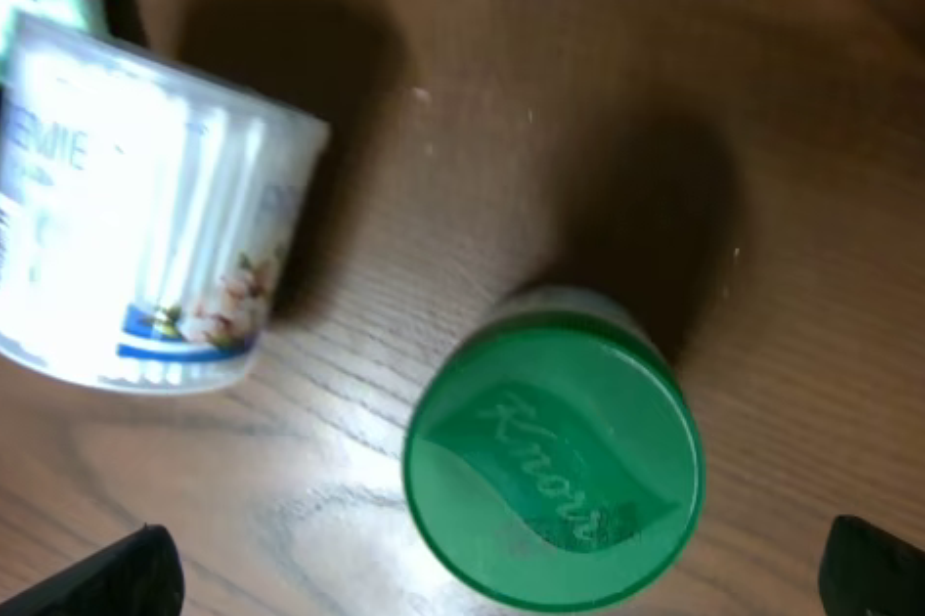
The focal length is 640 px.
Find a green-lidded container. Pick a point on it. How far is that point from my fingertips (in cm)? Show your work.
Where the fingertips would meet: pixel (487, 580), depth ≈ 9.5 cm
Green-lidded container: pixel (554, 448), depth ≈ 13.5 cm
Ahead = object depth − fingertip depth = 13.5 − 9.5 = 4.0 cm
Right of the fingertips ≈ 1.4 cm
Down from the fingertips ≈ -1.3 cm
Total distance = √(ahead² + right² + down²) = √(4.0² + 1.4² + (-1.3)²) = 4.4 cm
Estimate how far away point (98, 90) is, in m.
0.14
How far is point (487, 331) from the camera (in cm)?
14.7
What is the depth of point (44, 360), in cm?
16.1
